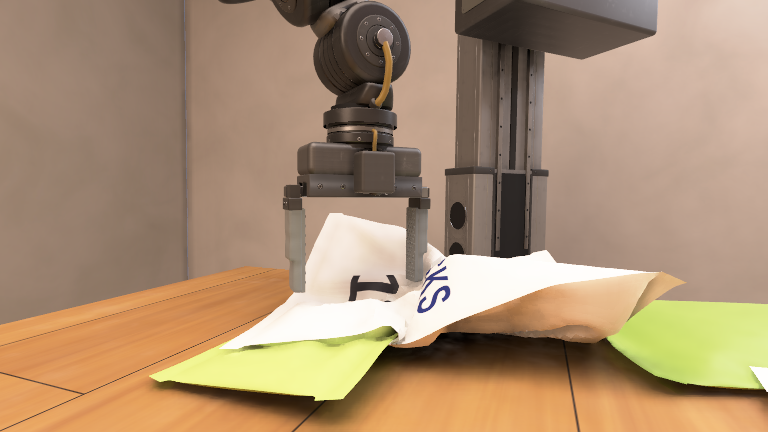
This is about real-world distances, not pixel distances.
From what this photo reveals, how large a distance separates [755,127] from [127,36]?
248.9cm

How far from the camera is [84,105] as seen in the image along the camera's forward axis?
1.714 m

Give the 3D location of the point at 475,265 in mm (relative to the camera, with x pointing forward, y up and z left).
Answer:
(328, -39, -72)

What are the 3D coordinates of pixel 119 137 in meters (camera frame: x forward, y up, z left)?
(1.861, 0.350, 1.180)

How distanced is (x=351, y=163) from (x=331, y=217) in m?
0.200

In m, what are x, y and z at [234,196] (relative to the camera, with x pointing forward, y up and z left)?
(2.120, 0.099, 0.760)

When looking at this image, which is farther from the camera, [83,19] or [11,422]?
[83,19]

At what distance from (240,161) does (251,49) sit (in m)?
0.549

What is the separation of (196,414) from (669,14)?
181.9 centimetres

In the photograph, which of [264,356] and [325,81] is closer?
[264,356]

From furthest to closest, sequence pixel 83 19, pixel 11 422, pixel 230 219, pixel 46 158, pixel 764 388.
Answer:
pixel 230 219 > pixel 83 19 > pixel 46 158 > pixel 764 388 > pixel 11 422

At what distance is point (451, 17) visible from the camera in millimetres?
1701

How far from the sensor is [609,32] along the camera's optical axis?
797 millimetres

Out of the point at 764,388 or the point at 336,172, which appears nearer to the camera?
the point at 764,388

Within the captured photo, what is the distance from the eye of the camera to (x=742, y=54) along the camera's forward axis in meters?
1.378

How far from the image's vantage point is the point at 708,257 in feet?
4.709

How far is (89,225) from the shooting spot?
1748 mm

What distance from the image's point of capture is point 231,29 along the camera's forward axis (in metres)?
2.080

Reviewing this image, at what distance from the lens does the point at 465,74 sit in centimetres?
92.9

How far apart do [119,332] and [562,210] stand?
153.1 cm

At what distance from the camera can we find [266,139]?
2038 mm

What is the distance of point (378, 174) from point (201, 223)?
6.826ft

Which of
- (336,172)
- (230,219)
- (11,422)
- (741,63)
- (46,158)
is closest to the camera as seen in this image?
(11,422)
